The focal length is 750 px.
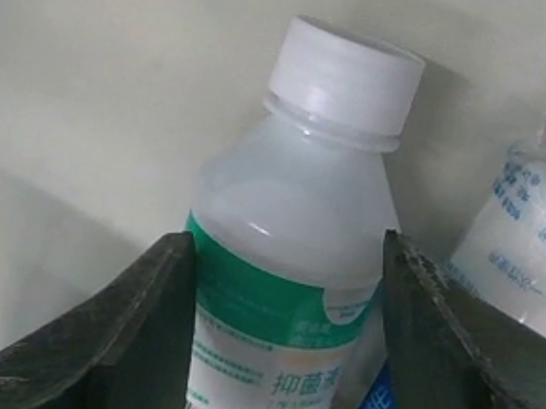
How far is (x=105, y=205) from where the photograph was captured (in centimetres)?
20.9

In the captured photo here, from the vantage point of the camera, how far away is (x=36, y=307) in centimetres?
22.6

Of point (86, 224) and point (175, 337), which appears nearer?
point (175, 337)

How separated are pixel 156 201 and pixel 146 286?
3.70 inches

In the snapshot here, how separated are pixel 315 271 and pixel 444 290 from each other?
0.117 ft

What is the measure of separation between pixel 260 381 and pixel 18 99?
4.34 inches

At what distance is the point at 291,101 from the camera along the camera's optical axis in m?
0.14

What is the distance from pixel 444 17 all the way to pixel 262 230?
70 mm

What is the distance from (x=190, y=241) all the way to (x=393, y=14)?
75 millimetres

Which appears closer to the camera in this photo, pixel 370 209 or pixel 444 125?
pixel 370 209

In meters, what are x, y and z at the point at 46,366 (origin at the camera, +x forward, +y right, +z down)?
(0.083, -0.025, 0.018)

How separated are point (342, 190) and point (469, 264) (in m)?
0.03

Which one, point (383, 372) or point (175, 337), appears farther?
point (383, 372)

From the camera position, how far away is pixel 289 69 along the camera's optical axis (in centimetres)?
14.4

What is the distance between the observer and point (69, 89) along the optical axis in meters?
0.20

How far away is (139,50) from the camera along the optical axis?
0.19 meters

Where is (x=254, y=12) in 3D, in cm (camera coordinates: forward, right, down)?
(18.2, -0.4, -4.8)

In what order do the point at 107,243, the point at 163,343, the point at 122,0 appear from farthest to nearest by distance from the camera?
the point at 107,243
the point at 122,0
the point at 163,343

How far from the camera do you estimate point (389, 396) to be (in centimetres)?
16.1

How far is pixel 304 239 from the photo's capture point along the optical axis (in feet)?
0.46

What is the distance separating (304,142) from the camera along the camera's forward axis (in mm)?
144

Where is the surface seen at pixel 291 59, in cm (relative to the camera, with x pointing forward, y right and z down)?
(14.5, 0.4, -2.8)

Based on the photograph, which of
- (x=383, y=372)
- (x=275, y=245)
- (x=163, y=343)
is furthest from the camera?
(x=383, y=372)
